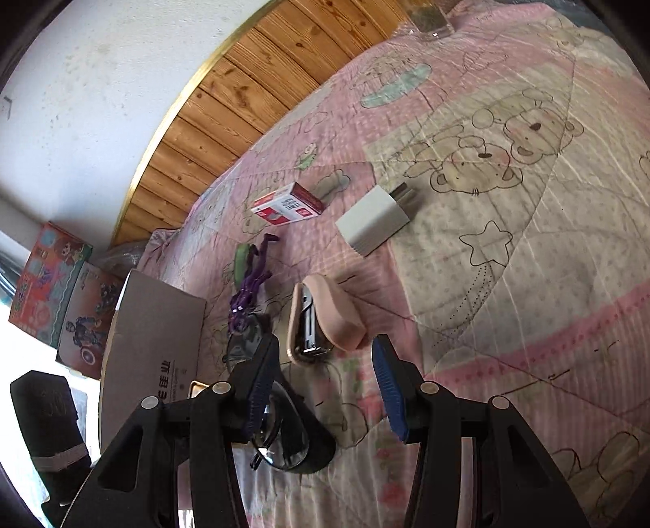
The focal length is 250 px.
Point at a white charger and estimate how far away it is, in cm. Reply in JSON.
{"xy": [375, 220], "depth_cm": 15.3}
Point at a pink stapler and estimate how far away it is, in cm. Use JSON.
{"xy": [325, 317], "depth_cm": 14.3}
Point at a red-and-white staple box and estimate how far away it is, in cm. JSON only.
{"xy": [286, 205], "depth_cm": 22.1}
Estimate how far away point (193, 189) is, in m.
0.624
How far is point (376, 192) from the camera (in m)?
0.160
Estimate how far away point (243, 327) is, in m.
0.191
